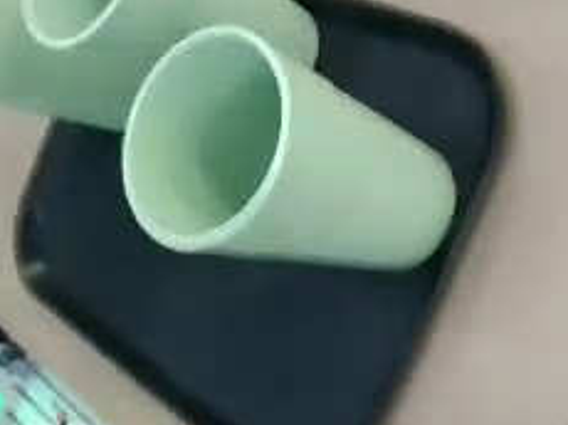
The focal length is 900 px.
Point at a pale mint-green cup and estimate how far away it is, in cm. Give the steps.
Location: (203, 164)
Opposite edges: (233, 253), (339, 89)
Size in the image = √((339 - 233)² + (253 - 89)²) = 195 px
Physical size ≈ 7.9 cm
Depth = focal length × physical size / size in the image = 900 × 7.9 / 195 = 36.5 cm
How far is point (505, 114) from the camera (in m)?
0.445
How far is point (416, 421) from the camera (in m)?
0.445
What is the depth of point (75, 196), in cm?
63.4
